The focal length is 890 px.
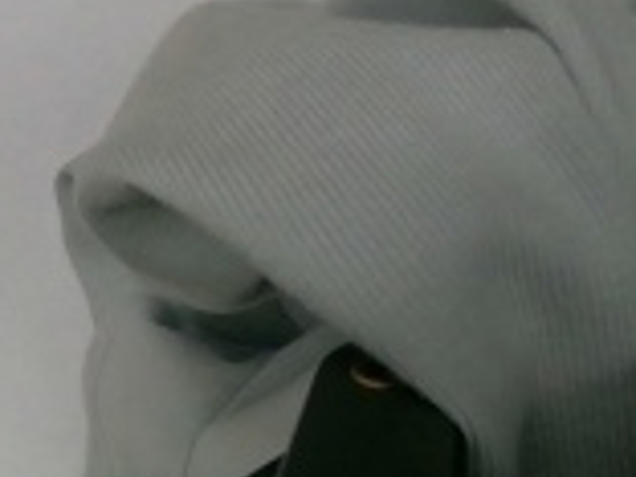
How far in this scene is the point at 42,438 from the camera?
0.33 m

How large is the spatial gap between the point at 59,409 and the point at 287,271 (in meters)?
0.27

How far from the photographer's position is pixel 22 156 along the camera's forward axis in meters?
0.34

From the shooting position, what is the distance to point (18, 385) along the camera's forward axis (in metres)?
0.33

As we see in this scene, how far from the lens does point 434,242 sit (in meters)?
0.08

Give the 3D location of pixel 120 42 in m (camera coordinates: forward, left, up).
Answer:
(0.337, 0.073, 0.073)

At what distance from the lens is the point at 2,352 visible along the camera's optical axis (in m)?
0.33

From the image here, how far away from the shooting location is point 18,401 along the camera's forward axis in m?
0.33

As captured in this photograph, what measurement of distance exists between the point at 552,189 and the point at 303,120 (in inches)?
0.92

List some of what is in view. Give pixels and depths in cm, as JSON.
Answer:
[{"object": "grey cloth", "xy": [479, 161], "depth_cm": 7.7}]

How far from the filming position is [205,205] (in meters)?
0.08

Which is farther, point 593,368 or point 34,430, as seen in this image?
point 34,430

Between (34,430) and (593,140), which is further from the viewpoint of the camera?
(34,430)

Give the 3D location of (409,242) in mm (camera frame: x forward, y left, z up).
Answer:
(76, -8, 0)

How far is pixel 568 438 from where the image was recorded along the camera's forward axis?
0.08 m

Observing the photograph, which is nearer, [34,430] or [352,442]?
[352,442]
